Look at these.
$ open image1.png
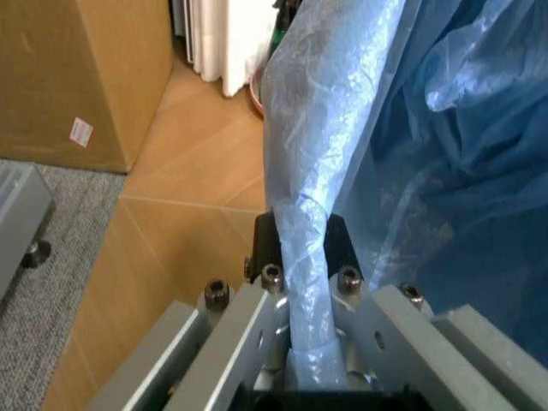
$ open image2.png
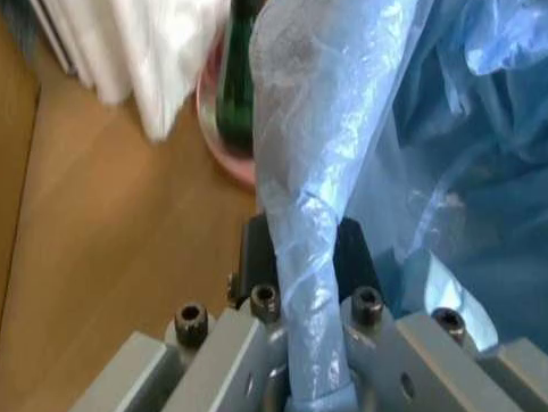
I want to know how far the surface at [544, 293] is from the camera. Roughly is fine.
9 in
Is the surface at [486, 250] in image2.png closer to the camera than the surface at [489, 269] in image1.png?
no
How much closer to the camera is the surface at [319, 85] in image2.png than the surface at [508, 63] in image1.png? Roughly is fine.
2 in
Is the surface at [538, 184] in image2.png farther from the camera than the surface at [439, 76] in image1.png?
yes
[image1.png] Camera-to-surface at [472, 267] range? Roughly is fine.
8 in
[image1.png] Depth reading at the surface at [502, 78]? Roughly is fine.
6 in
